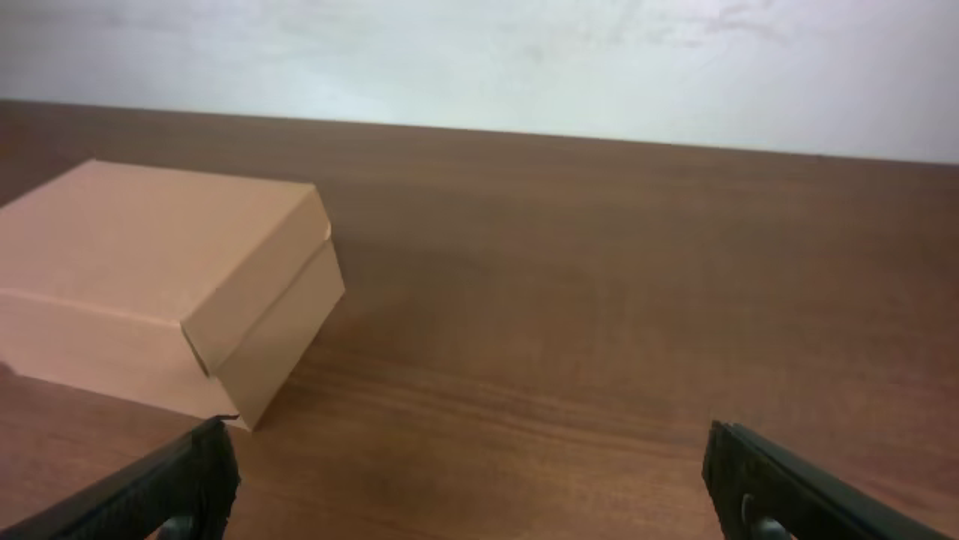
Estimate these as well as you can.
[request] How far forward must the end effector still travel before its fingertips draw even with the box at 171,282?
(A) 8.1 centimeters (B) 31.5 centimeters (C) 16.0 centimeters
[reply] (C) 16.0 centimeters
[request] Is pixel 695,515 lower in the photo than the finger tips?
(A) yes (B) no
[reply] (A) yes
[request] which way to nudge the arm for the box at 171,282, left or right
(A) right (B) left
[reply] (B) left
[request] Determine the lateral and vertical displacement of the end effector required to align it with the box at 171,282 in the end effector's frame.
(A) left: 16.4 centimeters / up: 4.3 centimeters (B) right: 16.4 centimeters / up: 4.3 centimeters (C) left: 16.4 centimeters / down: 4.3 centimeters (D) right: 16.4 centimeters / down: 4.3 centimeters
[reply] (C) left: 16.4 centimeters / down: 4.3 centimeters
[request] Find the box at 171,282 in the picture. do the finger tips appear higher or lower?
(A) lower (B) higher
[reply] (A) lower
